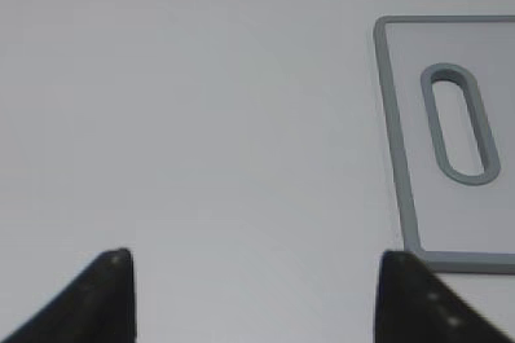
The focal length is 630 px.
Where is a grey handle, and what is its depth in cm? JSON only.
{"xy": [450, 73], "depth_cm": 47.6}
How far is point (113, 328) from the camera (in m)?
0.101
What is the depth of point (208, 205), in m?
0.415
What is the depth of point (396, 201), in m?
0.411
